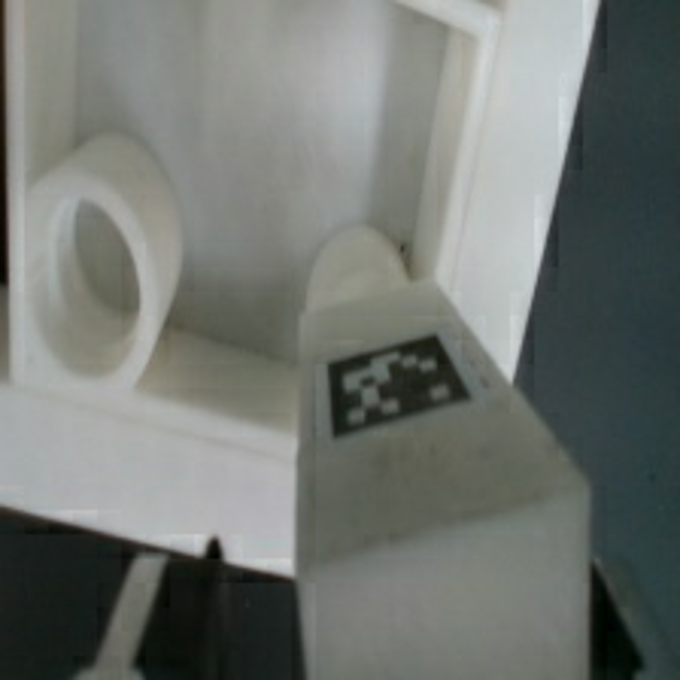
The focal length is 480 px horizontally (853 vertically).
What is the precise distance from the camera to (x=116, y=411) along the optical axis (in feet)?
0.40

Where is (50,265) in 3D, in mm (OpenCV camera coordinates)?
(-73, -10, 119)

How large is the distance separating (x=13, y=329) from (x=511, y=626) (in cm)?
11.6

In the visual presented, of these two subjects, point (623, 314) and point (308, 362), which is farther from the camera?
point (623, 314)

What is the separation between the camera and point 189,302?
0.470 feet

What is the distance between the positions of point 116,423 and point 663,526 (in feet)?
0.61

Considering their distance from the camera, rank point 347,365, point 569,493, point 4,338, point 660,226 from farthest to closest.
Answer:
point 660,226
point 4,338
point 347,365
point 569,493

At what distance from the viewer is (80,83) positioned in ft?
0.42

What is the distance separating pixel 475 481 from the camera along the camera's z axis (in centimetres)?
5.5

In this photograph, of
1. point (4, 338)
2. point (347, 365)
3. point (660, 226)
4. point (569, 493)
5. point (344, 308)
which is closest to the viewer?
point (569, 493)

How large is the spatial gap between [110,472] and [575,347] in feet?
0.46

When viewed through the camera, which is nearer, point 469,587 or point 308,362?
point 469,587

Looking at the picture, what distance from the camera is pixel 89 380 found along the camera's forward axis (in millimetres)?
119

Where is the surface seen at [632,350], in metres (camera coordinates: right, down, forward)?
(0.096, 0.003, 0.161)

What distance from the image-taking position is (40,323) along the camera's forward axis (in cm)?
11.6

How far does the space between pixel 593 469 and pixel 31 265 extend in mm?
175

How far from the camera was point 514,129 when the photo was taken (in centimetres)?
11.1

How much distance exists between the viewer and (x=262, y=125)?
5.28 inches

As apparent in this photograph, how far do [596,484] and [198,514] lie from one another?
136mm

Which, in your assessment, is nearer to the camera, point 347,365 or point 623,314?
point 347,365

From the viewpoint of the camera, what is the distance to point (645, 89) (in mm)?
142

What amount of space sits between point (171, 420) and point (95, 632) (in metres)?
0.07

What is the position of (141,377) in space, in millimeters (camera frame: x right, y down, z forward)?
(-53, 6, 126)
